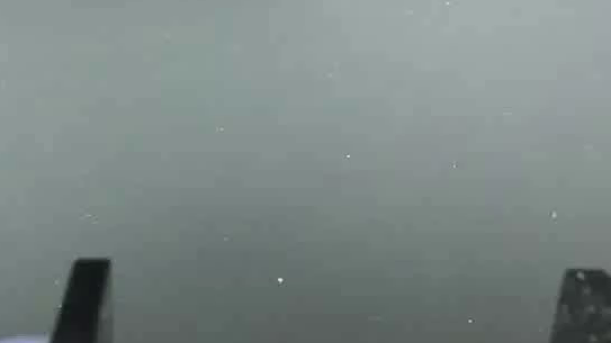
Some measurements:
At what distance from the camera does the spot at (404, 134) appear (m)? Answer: 0.45 meters
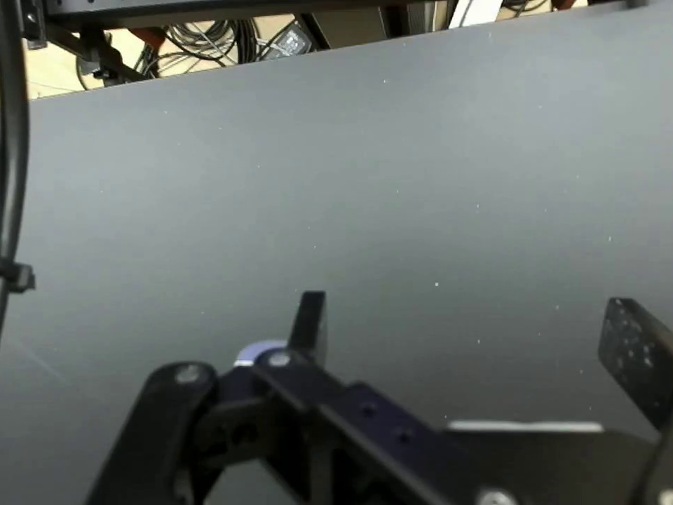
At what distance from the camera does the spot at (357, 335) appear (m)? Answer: 0.45 meters
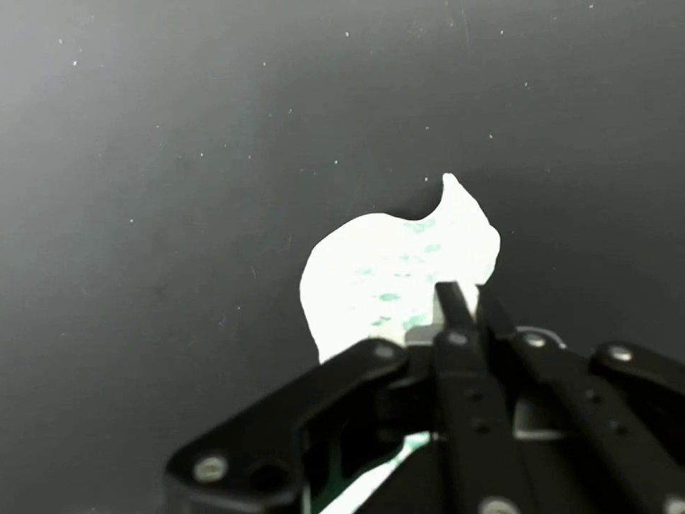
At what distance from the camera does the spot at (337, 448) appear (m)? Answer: 0.11 meters
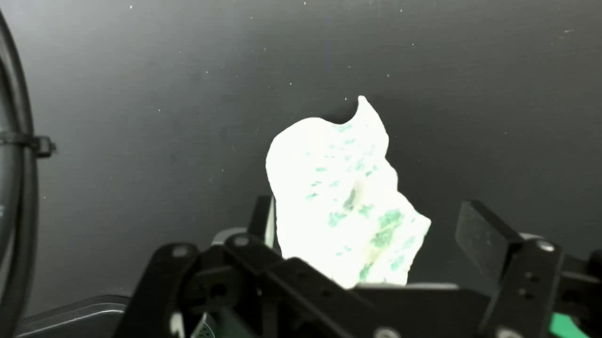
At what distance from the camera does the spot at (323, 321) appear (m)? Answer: 0.08 meters
